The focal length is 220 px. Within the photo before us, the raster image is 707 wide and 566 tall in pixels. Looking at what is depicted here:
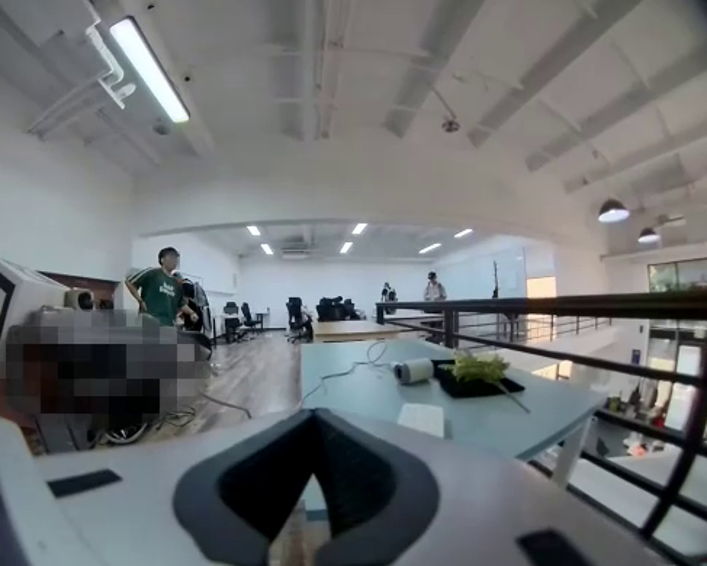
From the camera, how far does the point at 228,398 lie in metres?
1.95

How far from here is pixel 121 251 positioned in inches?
77.17

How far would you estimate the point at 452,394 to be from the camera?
55.7 centimetres

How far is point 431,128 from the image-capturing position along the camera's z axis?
10.041 feet

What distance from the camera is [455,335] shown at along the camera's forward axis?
146.3cm

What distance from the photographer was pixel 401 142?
124.98 inches

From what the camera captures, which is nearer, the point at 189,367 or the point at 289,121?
the point at 189,367

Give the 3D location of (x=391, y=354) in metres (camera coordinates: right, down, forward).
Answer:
(0.195, 0.357, 1.072)

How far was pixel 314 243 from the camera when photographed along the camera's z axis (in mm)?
5146

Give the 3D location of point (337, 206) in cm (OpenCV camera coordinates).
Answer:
(-19.5, -101.4, 285.2)

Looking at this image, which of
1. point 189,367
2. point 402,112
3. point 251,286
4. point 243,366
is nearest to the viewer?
point 189,367

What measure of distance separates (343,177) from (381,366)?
2.72 m

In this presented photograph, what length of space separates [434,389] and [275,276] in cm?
504.2

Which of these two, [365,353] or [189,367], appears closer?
[189,367]

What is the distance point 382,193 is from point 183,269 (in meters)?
3.95

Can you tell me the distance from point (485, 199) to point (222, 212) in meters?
4.11

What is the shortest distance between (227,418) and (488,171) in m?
5.21

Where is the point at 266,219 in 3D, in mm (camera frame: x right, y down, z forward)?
(-1101, -833, 2641)

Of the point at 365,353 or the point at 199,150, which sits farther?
the point at 199,150

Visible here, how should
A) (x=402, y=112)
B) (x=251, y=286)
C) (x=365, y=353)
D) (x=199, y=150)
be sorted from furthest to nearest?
(x=251, y=286)
(x=402, y=112)
(x=199, y=150)
(x=365, y=353)

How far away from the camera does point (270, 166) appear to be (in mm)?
2710

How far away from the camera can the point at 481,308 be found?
1.19 meters

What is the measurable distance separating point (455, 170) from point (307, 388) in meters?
3.95
